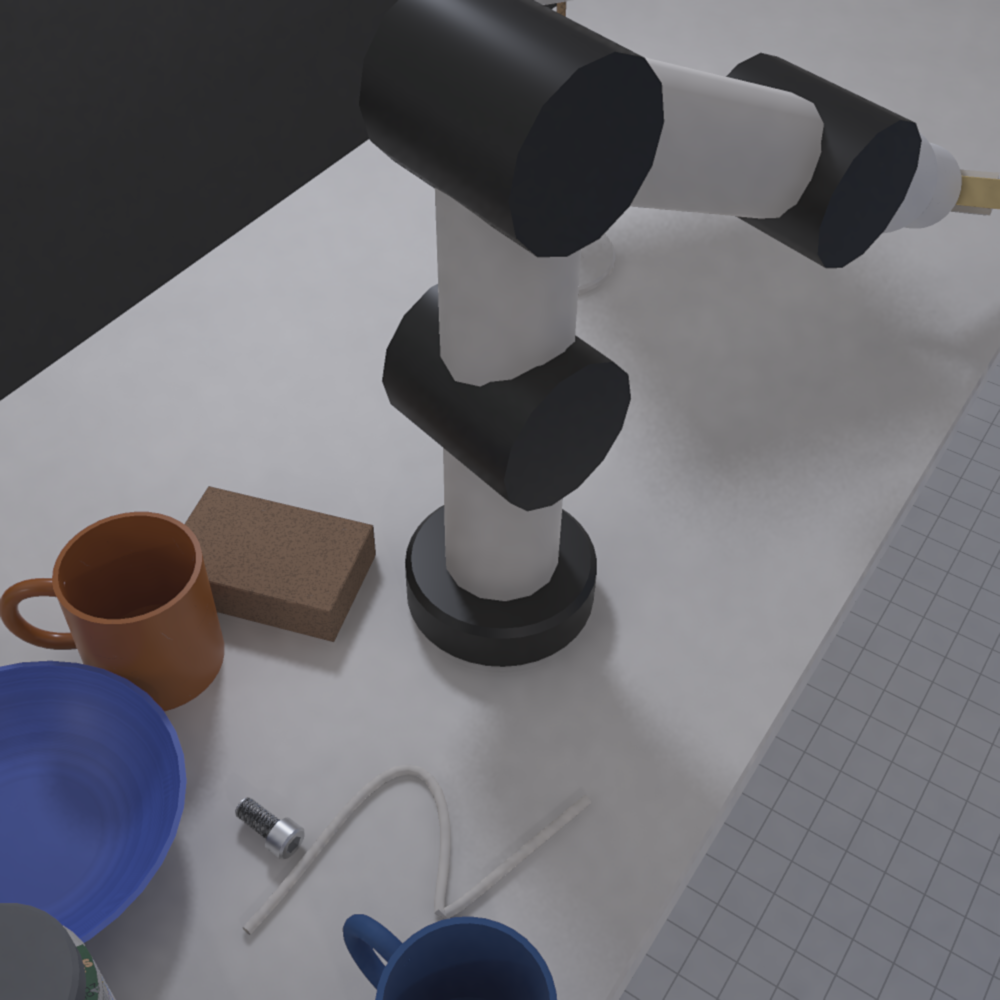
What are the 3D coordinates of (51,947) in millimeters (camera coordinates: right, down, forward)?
(-170, 169, 466)

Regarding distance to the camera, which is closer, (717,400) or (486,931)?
(486,931)

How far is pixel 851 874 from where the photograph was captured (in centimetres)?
162.1

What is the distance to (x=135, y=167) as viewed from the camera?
3.615 ft

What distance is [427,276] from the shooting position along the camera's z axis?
3.134 ft

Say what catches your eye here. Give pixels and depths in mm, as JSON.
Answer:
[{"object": "mug", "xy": [449, 961], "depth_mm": 542}]

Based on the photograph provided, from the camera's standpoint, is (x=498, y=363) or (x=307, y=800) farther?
(x=307, y=800)

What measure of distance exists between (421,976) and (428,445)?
1.246 ft

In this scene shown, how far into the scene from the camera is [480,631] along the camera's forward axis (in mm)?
683

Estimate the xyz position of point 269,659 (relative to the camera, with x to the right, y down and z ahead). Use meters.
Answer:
(-0.133, 0.092, 0.707)

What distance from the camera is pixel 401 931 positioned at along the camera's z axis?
1.967ft

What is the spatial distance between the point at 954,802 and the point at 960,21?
3.341 ft

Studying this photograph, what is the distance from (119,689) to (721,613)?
1.135 ft

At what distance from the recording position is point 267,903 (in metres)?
0.602

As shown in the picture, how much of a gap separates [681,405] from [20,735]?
474mm

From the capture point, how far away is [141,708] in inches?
25.31

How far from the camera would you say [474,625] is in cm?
68.3

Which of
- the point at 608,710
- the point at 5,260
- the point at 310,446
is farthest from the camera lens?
the point at 5,260
